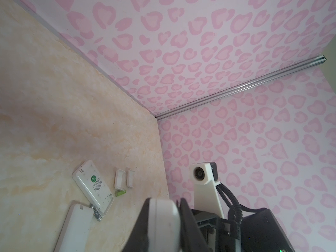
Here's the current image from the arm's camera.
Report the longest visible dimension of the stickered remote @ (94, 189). around 5.3 in
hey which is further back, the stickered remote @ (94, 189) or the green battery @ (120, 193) the green battery
